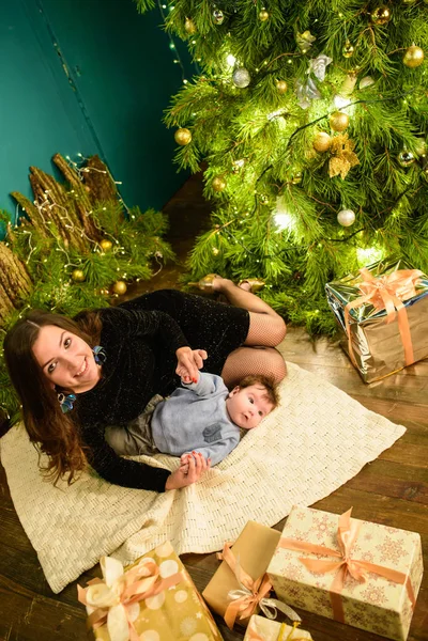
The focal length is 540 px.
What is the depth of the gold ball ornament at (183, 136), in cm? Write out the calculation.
Edges: (182, 127), (182, 146)
Actual span ≈ 7.5 cm
Apparent span = 146 - 127 = 19 px
Depth = focal length × actual span / apparent span = 540 × 7.5 / 19 = 213.2 cm
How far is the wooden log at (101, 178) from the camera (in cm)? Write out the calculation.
Edges: (92, 156), (114, 201)
Actual span ≈ 29.0 cm
Apparent span = √((114 - 92)² + (201 - 156)²) = 50 px
Depth = focal length × actual span / apparent span = 540 × 29.0 / 50 = 313.2 cm
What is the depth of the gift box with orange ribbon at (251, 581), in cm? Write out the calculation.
Edges: (248, 521), (248, 621)
Actual span ≈ 26.5 cm
Apparent span = 621 - 521 = 100 px
Depth = focal length × actual span / apparent span = 540 × 26.5 / 100 = 143.1 cm
